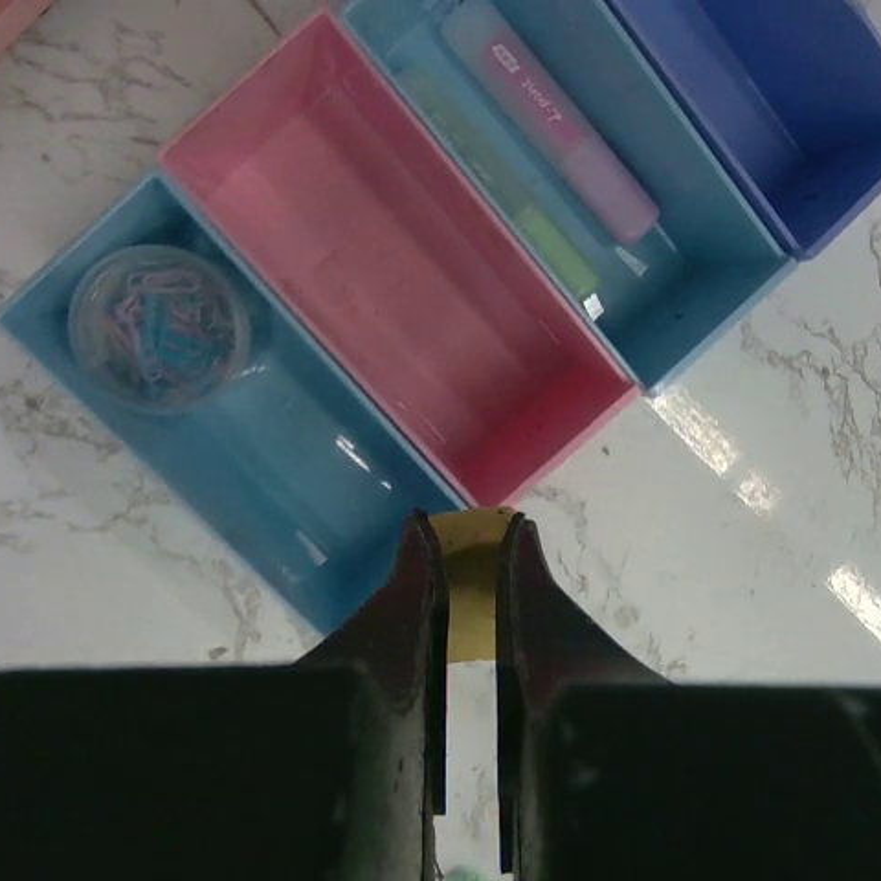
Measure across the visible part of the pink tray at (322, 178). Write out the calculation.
True size ~ 16.6 cm
Edge pixels: (241, 84), (567, 453)
Apparent size = sqrt((567 - 241)**2 + (453 - 84)**2) = 492 px
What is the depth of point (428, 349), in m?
0.318
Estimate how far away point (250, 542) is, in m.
0.262
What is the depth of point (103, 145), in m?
0.289
